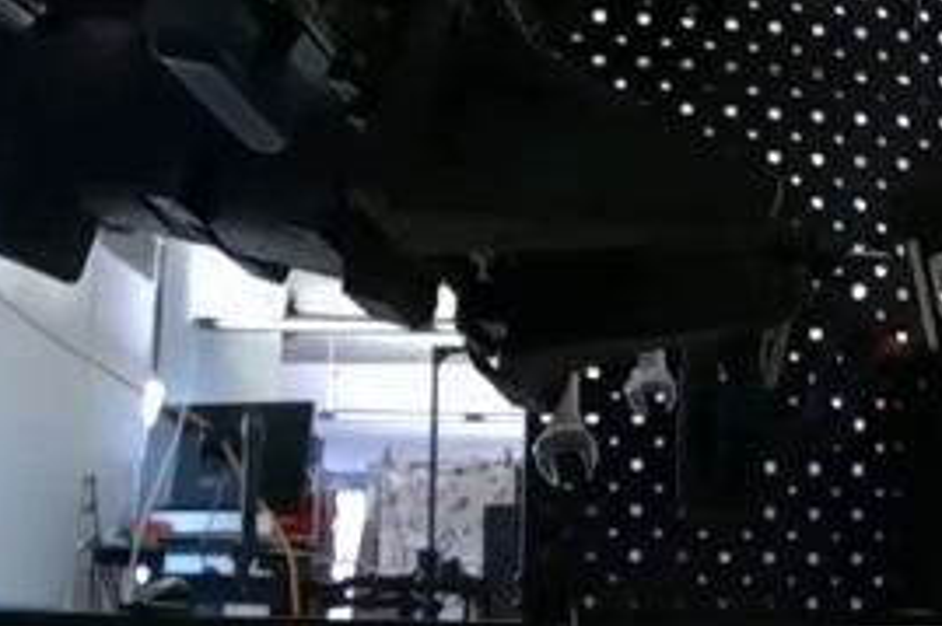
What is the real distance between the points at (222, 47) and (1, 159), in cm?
15.3
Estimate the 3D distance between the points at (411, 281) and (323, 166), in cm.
4.2
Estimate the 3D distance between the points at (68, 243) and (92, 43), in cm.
6.1
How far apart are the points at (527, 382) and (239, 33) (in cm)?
15.0
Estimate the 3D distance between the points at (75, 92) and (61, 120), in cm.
0.8
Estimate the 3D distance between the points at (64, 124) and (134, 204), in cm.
2.5
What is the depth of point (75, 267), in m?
0.326
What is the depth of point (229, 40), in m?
0.182
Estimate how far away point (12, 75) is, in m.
0.289
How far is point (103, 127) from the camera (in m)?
0.279
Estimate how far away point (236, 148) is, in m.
0.208
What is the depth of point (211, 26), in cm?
18.1
